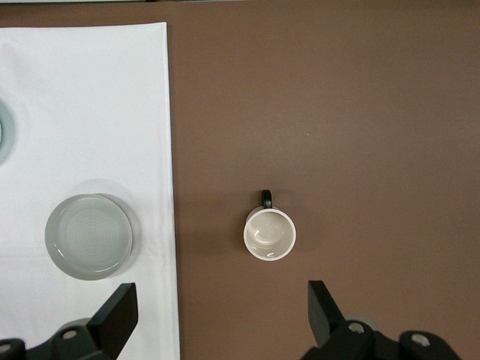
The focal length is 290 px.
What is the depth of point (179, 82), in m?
0.592
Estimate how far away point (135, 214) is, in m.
0.610
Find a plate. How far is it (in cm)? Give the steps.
Pixel: (88, 236)
Edges: (45, 237), (132, 237)
Apparent size = 132 − 45 = 87 px
Actual size ≈ 18.5 cm
Distance = focal length × actual size / apparent size = 290 × 18.5 / 87 = 61.7 cm
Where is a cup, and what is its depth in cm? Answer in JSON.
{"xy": [268, 232], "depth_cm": 59.0}
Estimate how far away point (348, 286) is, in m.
0.610
